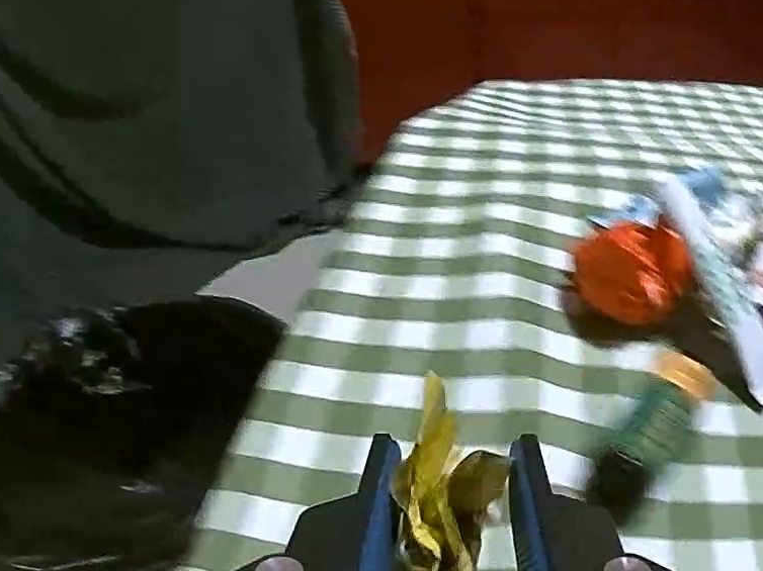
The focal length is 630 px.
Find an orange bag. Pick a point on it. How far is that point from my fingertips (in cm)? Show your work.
Where the fingertips would meet: pixel (455, 466), depth ~ 13.1 cm
Orange bag: pixel (633, 272), depth ~ 22.3 cm
Ahead = object depth - fingertip depth = 22.3 - 13.1 = 9.2 cm
Right of the fingertips ~ 6.6 cm
Down from the fingertips ~ -4.6 cm
Distance = sqrt(ahead**2 + right**2 + down**2) = sqrt(9.2**2 + 6.6**2 + (-4.6)**2) = 12.2 cm
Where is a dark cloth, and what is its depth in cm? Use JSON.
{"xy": [99, 103], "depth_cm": 109.5}
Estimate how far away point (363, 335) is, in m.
0.241
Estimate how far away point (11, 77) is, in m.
1.003
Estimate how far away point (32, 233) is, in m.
1.148
